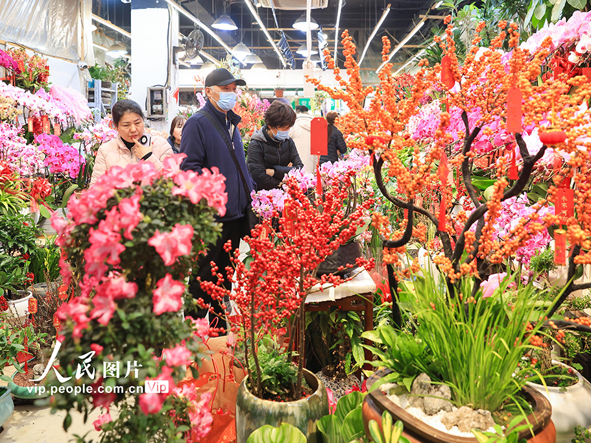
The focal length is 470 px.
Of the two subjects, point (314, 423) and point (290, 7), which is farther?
point (290, 7)

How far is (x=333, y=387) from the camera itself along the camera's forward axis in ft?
7.78

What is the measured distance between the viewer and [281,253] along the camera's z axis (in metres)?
1.27

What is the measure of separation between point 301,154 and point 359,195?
8.11ft

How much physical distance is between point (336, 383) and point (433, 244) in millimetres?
924

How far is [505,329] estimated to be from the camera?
1.08 m

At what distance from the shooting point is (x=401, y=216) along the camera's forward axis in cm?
353

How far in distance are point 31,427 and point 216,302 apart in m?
1.08

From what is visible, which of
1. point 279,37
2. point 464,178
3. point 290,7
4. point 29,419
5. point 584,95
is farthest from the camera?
point 279,37

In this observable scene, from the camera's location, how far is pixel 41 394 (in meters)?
0.86

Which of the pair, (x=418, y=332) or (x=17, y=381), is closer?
(x=418, y=332)

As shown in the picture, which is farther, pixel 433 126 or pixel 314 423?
pixel 433 126

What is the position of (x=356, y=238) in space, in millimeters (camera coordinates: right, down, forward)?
(286, 79, 2186)

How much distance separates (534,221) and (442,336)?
379 mm

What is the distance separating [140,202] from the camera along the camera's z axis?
0.83 meters

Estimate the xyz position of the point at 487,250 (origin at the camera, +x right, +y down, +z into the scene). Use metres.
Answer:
(0.48, 0.07, 1.17)

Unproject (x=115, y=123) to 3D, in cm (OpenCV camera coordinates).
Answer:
(-106, -58, 281)

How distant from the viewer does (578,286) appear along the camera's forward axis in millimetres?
1133

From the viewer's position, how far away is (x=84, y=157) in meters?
3.93

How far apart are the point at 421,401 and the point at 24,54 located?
4.85 m

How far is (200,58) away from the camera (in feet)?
49.8

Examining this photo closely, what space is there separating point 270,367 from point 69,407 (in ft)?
2.27

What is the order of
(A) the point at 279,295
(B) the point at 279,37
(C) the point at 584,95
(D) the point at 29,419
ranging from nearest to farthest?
(C) the point at 584,95 < (A) the point at 279,295 < (D) the point at 29,419 < (B) the point at 279,37
